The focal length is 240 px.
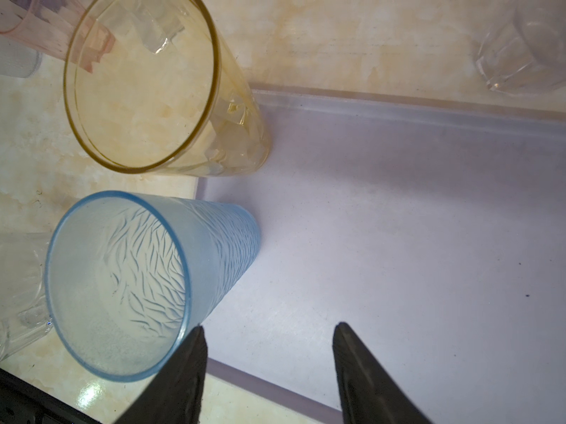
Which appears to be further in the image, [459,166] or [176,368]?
[459,166]

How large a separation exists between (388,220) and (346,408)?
0.156 meters

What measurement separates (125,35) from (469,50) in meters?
0.252

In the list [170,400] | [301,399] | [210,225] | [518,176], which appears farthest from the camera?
[301,399]

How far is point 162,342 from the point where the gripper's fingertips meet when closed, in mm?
67

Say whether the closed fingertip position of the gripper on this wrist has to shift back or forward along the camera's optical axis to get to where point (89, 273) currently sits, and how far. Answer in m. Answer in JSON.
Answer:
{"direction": "forward", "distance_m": 0.036}

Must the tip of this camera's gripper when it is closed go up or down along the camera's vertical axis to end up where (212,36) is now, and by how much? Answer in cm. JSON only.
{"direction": "up", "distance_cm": 11.2}

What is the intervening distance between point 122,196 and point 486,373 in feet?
0.939

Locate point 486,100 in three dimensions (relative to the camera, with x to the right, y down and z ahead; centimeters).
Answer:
(16.4, -8.4, 19.8)

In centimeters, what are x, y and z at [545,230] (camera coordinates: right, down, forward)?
(19.9, 1.3, 19.3)

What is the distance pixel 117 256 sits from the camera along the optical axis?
150mm

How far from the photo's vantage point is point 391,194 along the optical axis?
0.212 meters

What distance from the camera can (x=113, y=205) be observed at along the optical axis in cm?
11.7

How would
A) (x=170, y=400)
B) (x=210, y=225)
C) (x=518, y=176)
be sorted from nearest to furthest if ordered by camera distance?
(x=170, y=400), (x=210, y=225), (x=518, y=176)

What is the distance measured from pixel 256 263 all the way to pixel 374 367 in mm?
174

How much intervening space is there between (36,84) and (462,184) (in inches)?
19.55

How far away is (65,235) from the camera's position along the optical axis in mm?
114

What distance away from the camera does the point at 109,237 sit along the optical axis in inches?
5.55

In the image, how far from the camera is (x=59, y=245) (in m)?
0.115

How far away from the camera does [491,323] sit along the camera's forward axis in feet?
0.667

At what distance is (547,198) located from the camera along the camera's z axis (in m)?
0.192

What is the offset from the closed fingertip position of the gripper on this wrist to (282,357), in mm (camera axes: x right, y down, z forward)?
(5, 86, 143)

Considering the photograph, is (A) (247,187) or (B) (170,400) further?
(A) (247,187)

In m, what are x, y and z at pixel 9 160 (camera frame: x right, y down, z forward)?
(-0.376, -0.066, 0.302)

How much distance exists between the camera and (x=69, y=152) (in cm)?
28.3

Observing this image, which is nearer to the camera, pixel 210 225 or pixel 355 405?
pixel 355 405

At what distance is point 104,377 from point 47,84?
36.3 cm
